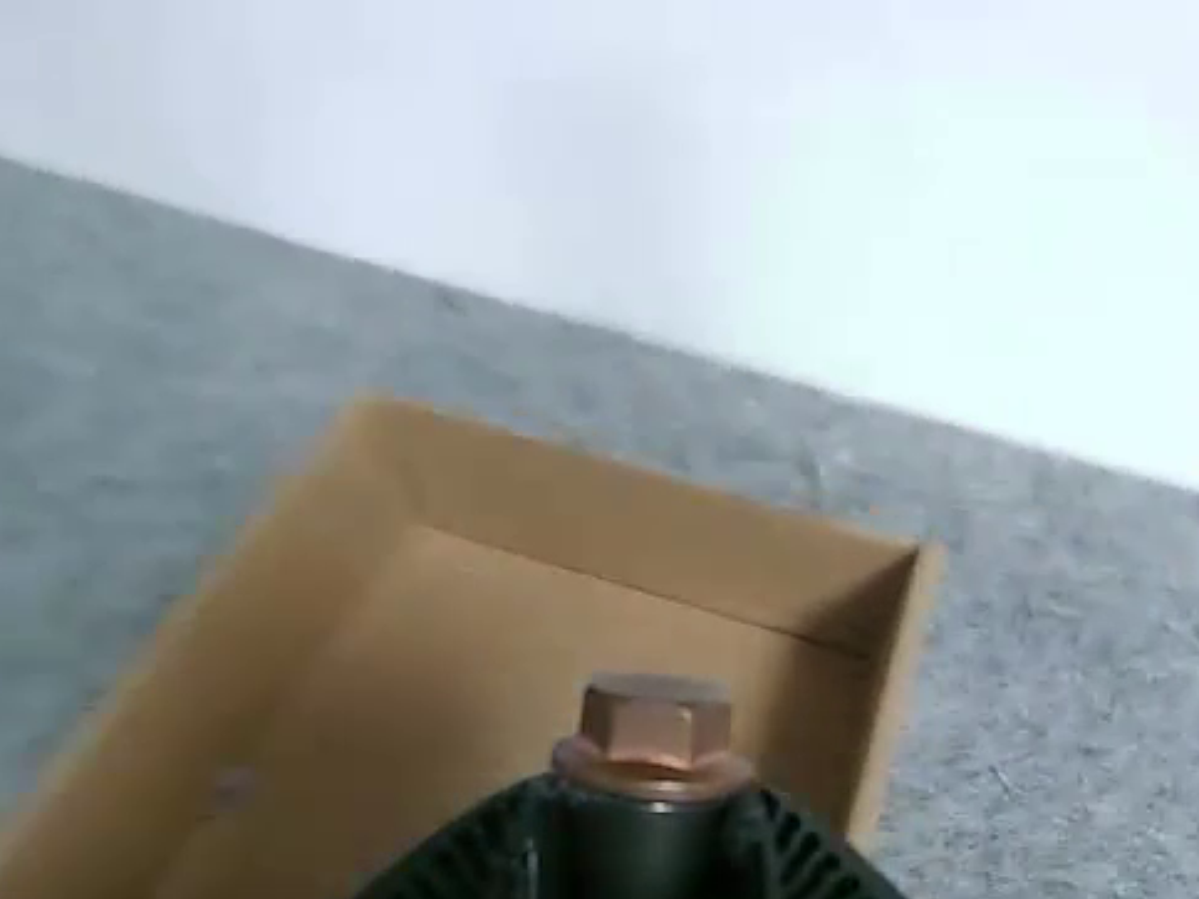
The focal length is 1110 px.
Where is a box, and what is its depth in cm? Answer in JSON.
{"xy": [387, 655], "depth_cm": 28.6}
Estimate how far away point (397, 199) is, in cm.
37.4
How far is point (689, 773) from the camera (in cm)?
11.1
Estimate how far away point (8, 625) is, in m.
0.290
